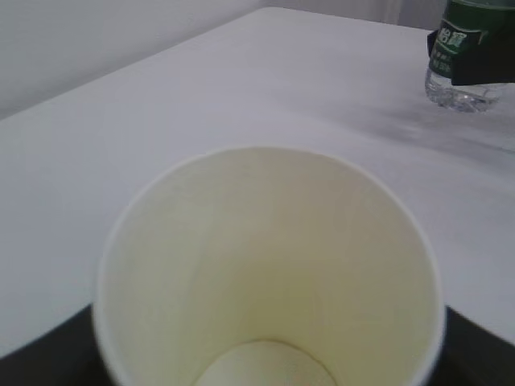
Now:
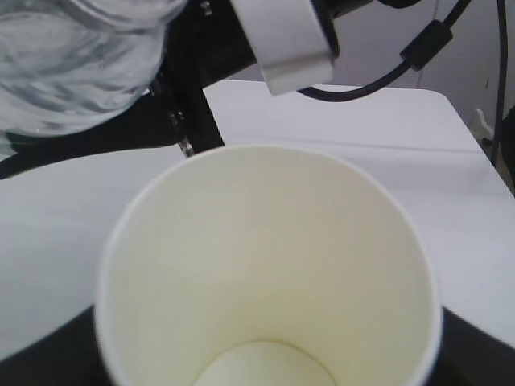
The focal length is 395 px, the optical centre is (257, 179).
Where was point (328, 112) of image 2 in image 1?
out of view
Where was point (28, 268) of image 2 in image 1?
[297, 137]
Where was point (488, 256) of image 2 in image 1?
out of view
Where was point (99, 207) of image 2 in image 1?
[336, 111]
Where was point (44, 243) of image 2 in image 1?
[303, 125]
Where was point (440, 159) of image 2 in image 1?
out of view
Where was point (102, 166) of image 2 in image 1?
[330, 84]
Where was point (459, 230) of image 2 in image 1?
out of view
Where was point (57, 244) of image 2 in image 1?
[312, 127]
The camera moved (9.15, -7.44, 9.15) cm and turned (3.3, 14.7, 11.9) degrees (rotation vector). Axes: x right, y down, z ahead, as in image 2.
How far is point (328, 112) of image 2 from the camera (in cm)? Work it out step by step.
Match in image 1: out of view, so can't triangulate
Depth by eye ≈ 49.7 cm
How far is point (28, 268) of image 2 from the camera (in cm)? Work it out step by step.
Match in image 1: (297, 137)
Lens distortion: small
Without the rotation = (297, 137) rotated by (-3.3, -14.7, -11.9) degrees = (189, 163)
Disparity in x = 189 − 28 = 161 px
Pixels from centre = 189 − 257 = -68 px
Depth = (focal length × move right − pixels from centre × move ahead) / disparity = (395 × 9.15 − (-68) × 9.15) / 161 = (3614.25 − (-622.2)) / 161 = 4236.45 / 161 = 26.3 cm
